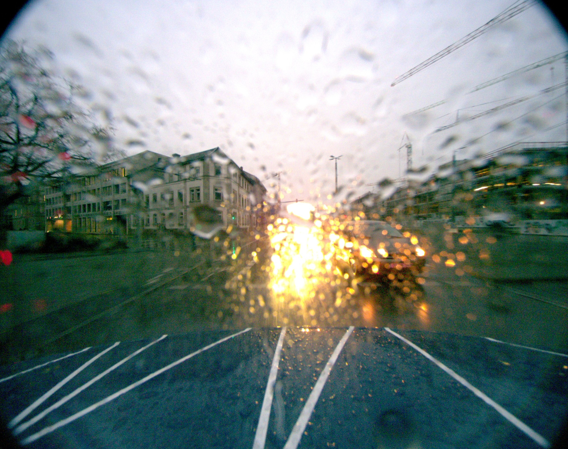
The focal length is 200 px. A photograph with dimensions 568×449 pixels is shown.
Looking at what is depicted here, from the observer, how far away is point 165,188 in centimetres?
3623

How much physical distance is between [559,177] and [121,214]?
90859mm

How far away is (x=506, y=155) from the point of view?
137 feet

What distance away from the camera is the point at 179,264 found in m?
9.14

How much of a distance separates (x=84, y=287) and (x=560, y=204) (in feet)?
227

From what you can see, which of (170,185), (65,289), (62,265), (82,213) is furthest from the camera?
(82,213)

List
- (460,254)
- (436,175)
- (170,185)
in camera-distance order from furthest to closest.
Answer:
(436,175) > (170,185) > (460,254)

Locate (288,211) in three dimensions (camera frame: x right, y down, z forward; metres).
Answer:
(0.23, -0.97, 12.22)

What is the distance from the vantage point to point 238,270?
25.2ft

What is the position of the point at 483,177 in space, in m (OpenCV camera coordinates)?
(47.14, -11.71, 47.43)

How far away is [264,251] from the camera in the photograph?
41.3 ft

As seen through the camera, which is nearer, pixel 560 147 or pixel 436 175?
pixel 560 147

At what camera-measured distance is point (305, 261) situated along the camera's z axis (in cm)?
896

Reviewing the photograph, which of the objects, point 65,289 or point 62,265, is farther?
point 62,265

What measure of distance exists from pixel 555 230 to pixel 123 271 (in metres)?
45.0

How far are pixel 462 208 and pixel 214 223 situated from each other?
62.8 metres

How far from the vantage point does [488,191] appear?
1819 inches

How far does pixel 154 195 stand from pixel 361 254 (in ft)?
140

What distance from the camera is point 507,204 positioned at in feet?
138

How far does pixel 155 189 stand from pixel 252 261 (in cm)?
3736

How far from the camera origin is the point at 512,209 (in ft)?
133

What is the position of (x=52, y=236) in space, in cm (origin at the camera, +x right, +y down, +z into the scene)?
(-2043, 83, 1752)

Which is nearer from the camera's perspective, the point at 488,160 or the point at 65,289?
the point at 65,289
